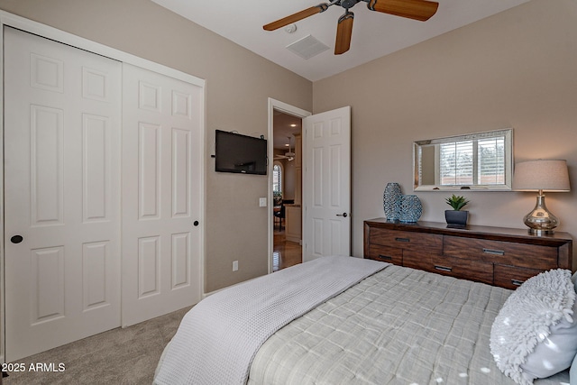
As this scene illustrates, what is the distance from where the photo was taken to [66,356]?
74.4 inches

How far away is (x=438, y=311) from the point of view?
128 centimetres

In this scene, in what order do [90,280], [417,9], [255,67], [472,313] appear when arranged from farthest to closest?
[255,67], [90,280], [417,9], [472,313]

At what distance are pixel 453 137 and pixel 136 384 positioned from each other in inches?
139

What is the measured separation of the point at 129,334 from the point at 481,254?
10.1 feet

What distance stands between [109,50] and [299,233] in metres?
5.05

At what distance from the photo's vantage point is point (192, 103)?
2.76 meters

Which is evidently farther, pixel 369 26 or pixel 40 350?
pixel 369 26

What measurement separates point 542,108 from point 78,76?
4.00m

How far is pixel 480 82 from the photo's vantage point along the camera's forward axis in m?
2.72

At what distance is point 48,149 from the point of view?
1956 millimetres

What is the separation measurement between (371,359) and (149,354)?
5.78ft

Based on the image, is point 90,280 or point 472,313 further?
point 90,280

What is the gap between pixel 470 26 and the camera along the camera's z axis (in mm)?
2770

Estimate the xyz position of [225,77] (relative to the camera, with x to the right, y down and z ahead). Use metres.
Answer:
(-0.73, -1.33, 3.04)

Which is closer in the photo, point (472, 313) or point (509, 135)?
point (472, 313)

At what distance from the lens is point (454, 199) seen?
109 inches

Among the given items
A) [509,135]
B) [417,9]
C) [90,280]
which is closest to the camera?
[417,9]

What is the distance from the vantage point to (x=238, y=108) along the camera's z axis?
3.16m

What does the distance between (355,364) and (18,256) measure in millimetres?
2338

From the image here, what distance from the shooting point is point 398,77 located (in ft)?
10.8

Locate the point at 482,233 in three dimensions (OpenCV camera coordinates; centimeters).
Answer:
(168, 35, 227)

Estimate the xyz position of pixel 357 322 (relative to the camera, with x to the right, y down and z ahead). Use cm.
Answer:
(31, 58, 118)
